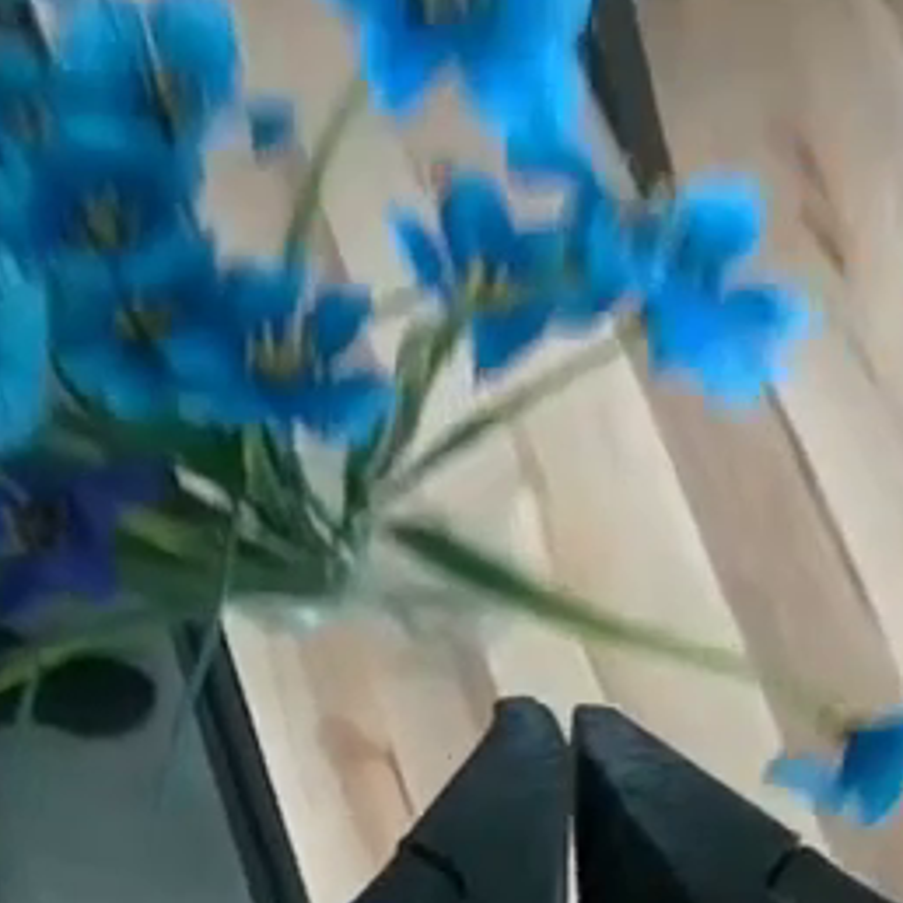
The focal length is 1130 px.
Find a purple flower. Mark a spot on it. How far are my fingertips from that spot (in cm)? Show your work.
Where the fingertips would meet: at (583, 740), depth ≈ 10.9 cm
Purple flower: at (36, 530), depth ≈ 17.3 cm
Forward = object depth - fingertip depth = 17.3 - 10.9 = 6.4 cm
Right of the fingertips ≈ -7.8 cm
Down from the fingertips ≈ -2.1 cm
Straight-line distance = √(forward² + right² + down²) = √(6.4² + (-7.8)² + (-2.1)²) = 10.3 cm
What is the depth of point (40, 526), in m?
0.17
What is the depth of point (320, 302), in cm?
16.6
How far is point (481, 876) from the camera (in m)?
0.07
